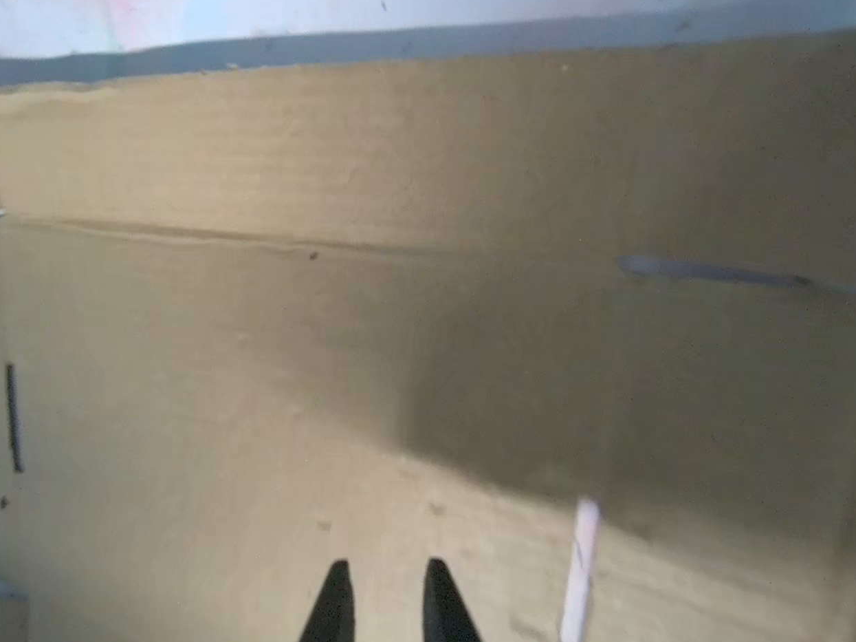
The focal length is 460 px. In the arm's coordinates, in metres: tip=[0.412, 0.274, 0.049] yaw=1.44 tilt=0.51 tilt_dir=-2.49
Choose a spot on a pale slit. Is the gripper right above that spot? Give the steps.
Pale slit: at (582, 573)
Going straight down, the gripper lands at: (422, 507)
Gap right in the image: about 0.040 m
Gap up in the image: about -0.010 m
Image right, in the arm's axes = (cos(yaw), sin(yaw)) = (cos(1.44), sin(1.44)) = (0.130, 0.991)
Image up, in the arm's axes = (-sin(yaw), cos(yaw)) = (-0.991, 0.130)
Move = gap right * image right + gap up * image up = 0.040 * (0.130, 0.991) + (-0.010) * (-0.991, 0.130) = (0.015, 0.038) m
Goal = tip + move = (0.412, 0.274) + (0.015, 0.038) = (0.427, 0.312) m
Distance to move = sqrt(0.015^2 + 0.038^2) = 0.041 m
Lined up (within 0.02 m)? 0.041 >= 0.02, so no
